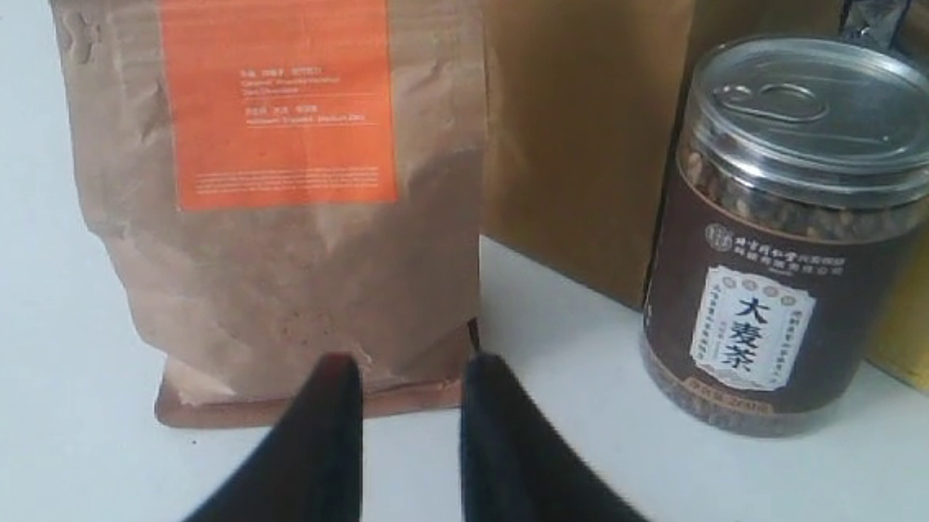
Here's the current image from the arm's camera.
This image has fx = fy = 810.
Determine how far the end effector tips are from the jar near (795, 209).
15.3 cm
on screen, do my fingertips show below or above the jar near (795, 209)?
below
